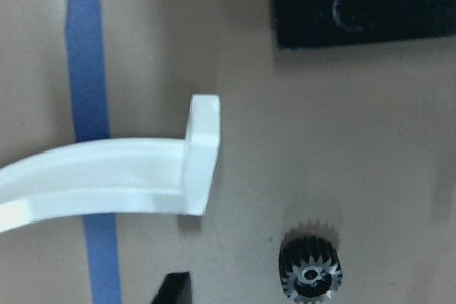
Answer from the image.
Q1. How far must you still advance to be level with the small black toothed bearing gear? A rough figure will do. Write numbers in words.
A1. One centimetre

